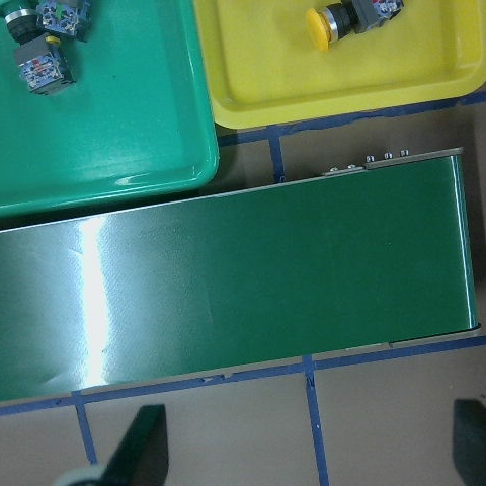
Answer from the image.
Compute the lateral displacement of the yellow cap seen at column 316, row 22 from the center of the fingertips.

right: 1.0 inches

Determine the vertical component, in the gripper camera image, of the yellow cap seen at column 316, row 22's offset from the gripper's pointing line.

up: 8.5 inches

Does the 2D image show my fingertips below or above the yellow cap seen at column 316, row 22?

below

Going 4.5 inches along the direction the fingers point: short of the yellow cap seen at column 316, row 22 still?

yes

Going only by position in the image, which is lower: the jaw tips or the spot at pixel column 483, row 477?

the spot at pixel column 483, row 477

